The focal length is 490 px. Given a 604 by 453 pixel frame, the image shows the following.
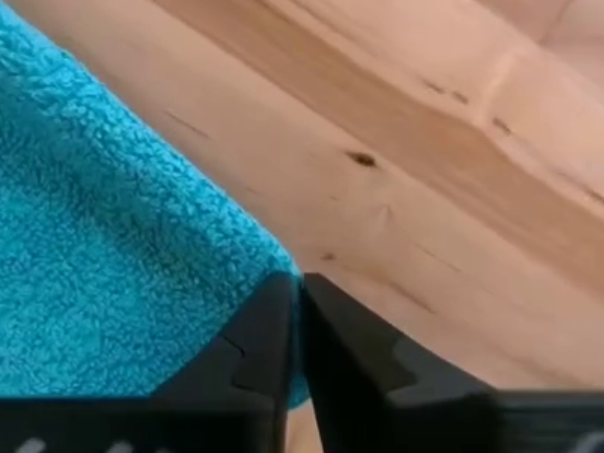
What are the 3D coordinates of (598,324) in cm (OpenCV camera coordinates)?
(7.5, 2.5, 13.3)

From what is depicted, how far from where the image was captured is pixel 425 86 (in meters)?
0.125

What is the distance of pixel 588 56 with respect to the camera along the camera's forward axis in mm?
128

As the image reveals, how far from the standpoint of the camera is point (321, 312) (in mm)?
86

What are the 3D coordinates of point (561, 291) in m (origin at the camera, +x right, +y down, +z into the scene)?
(0.066, 0.016, 0.132)

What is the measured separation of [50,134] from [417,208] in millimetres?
92

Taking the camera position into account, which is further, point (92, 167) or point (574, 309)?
point (574, 309)

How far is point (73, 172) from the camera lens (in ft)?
0.368

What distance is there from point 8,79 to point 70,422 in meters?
0.101

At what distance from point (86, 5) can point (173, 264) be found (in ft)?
0.225

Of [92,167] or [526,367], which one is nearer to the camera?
[92,167]

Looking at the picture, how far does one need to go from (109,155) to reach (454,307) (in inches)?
3.69

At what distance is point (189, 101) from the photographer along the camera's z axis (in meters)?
0.120

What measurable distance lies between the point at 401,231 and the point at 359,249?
1.2cm

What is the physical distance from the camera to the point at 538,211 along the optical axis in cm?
13.0

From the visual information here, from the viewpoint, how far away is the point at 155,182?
0.364ft

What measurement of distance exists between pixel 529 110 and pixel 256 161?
0.230 feet

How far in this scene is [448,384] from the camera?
6.3cm

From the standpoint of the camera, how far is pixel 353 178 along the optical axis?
0.412ft

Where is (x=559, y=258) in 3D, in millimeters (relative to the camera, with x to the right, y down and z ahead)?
(65, 8, 131)
